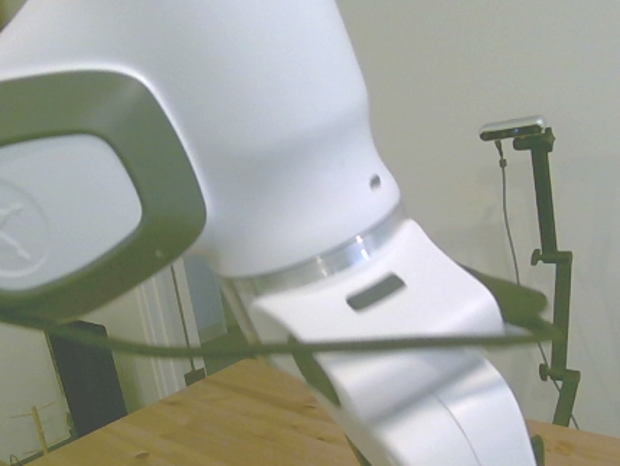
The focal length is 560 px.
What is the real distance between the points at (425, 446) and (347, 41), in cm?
14.4
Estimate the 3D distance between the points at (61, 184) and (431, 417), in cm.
14.0
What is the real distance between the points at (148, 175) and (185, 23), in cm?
4.8
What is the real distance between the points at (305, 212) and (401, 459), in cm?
9.1
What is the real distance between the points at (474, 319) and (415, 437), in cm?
4.3
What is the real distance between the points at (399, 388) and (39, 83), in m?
0.15
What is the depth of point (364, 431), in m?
0.19
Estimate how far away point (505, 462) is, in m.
0.19
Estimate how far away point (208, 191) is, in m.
0.20
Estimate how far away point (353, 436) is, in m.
0.28
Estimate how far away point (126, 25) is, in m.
0.18
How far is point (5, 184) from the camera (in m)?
0.18
